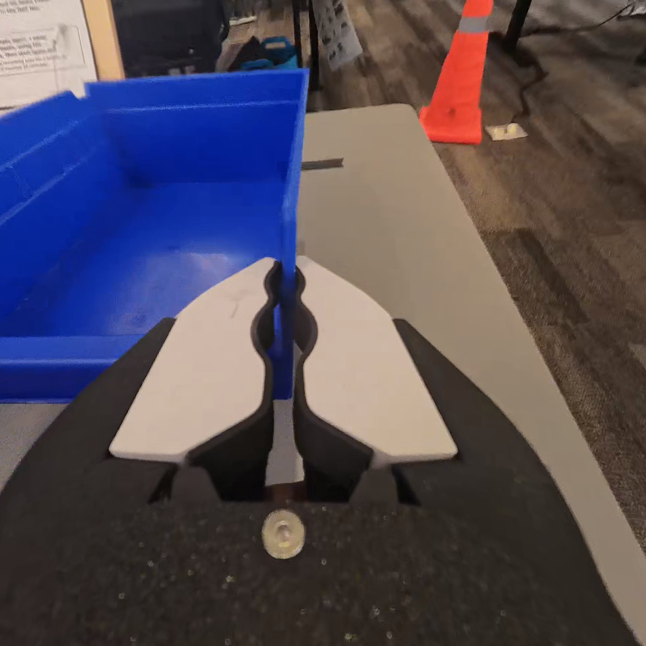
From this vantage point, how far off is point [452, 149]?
Roughly 166cm from the viewpoint.
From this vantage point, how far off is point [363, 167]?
Roughly 49cm from the viewpoint.
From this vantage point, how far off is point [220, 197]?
Roughly 33cm from the viewpoint.
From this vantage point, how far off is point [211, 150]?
Roughly 33cm from the viewpoint.
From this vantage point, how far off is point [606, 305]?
Roughly 117cm from the viewpoint.
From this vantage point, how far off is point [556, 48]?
Roughly 225cm from the viewpoint.
